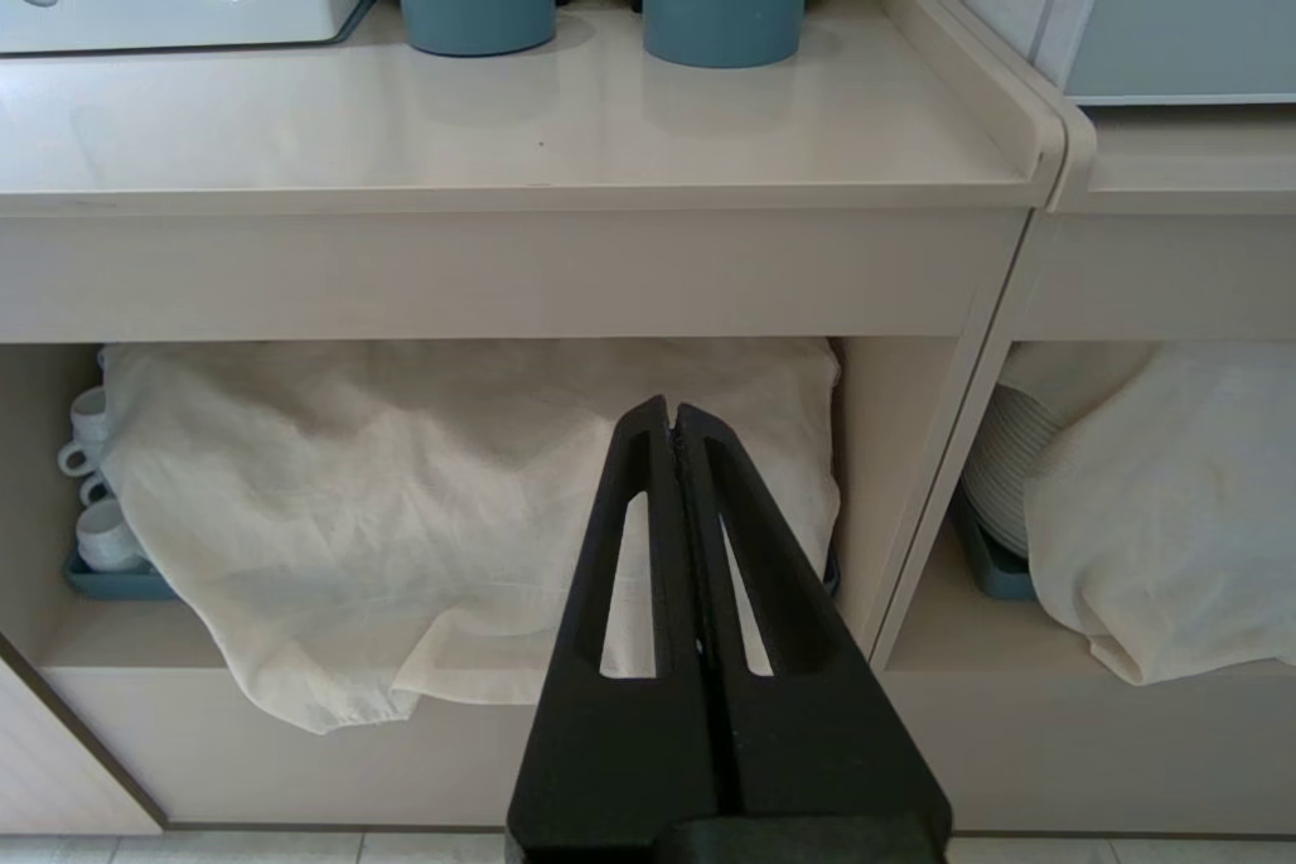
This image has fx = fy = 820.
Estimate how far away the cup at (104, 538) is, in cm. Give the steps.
Actual span: about 7.7 cm
Edge pixels: (88, 506), (121, 572)
Span in pixels = sqrt((121 - 88)^2 + (572 - 506)^2) = 74 px
Distance from the camera = focal length * actual span / span in pixels = 820 * 7.7 / 74 = 85.3 cm
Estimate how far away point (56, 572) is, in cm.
84.6
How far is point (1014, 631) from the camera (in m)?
0.825
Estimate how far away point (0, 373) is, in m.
0.772
